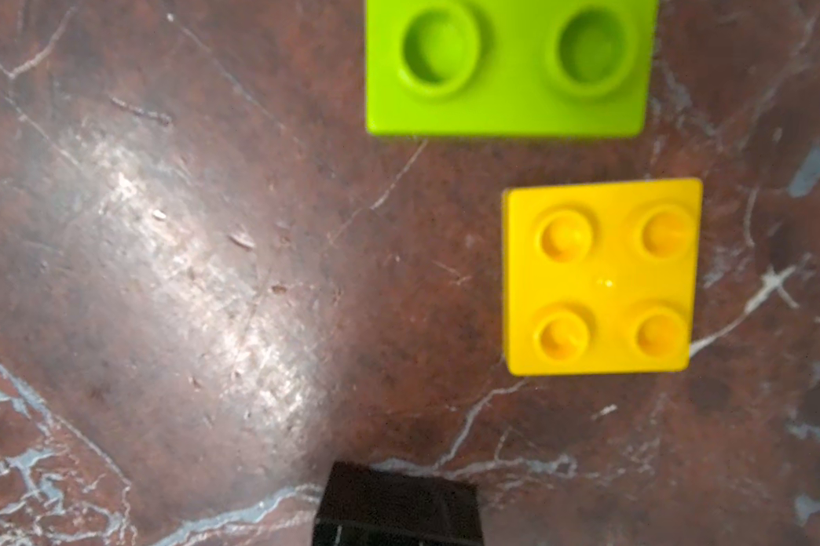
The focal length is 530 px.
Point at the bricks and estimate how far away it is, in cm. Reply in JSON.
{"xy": [598, 274], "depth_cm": 9.3}
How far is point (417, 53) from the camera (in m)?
0.06
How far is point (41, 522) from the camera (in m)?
0.12
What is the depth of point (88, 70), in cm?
10.0
